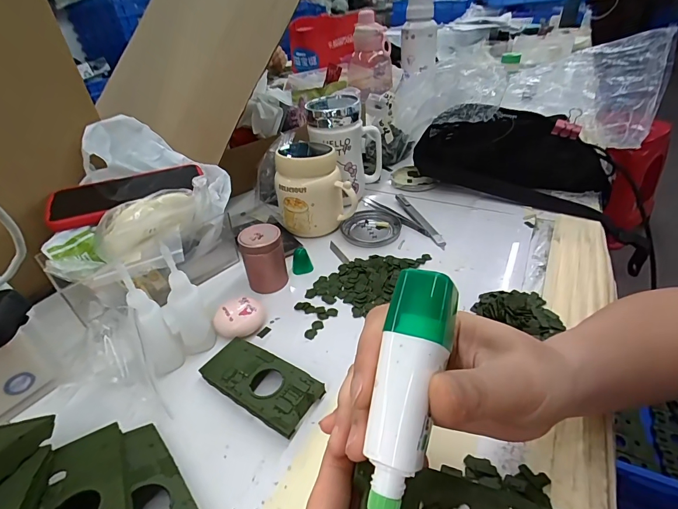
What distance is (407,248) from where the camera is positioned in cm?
46.4

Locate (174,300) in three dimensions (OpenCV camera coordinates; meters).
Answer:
(-0.144, 0.040, 0.325)

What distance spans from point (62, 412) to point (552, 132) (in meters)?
0.638

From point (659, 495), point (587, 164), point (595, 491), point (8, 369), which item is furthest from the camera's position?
point (659, 495)

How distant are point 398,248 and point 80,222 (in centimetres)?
35.7

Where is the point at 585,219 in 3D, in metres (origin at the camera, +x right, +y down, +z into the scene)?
(0.324, -0.046, 0.490)

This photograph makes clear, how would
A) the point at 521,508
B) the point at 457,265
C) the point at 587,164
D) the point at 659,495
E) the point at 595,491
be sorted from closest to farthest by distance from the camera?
the point at 521,508 → the point at 595,491 → the point at 457,265 → the point at 587,164 → the point at 659,495

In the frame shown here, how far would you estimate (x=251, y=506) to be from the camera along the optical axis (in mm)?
246

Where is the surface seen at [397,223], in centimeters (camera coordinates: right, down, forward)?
(7.9, -4.3, 50.8)

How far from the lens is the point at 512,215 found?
0.514 m

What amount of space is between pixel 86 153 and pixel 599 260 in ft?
2.015

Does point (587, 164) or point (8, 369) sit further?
point (587, 164)

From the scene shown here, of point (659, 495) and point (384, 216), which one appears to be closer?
point (384, 216)

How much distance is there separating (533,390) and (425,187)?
45.8 centimetres

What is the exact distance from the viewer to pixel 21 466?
0.220 m

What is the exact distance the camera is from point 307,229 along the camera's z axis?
0.483 metres

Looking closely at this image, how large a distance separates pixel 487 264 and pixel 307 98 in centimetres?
42.7

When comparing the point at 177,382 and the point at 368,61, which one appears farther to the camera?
the point at 368,61

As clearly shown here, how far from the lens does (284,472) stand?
26.2 cm

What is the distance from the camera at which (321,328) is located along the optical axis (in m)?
0.366

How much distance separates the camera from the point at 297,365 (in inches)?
13.33

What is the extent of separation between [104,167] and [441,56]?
62.25 inches

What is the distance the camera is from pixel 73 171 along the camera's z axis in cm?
45.6
